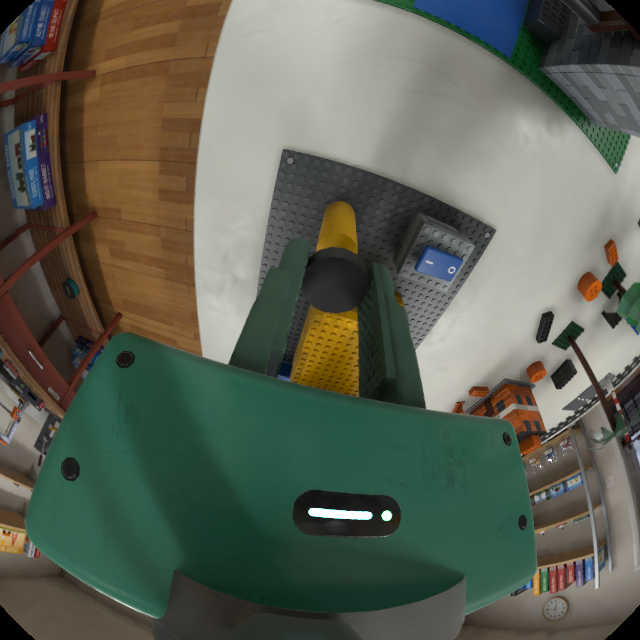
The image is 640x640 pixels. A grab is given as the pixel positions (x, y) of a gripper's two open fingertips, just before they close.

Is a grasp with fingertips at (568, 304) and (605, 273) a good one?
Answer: Yes

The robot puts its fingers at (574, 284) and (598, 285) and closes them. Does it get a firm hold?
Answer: Yes

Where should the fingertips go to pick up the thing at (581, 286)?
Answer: [[574, 299], [598, 268]]

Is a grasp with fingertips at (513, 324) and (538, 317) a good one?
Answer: No

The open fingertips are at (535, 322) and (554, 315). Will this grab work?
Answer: Yes

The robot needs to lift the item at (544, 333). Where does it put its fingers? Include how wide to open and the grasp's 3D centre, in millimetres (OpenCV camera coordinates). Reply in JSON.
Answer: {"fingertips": [[532, 329], [554, 323]], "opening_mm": 38, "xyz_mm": [290, 8, 247]}

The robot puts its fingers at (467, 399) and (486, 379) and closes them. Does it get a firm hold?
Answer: Yes

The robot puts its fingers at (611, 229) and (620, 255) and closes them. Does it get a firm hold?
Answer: No

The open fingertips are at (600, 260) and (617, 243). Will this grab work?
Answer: Yes

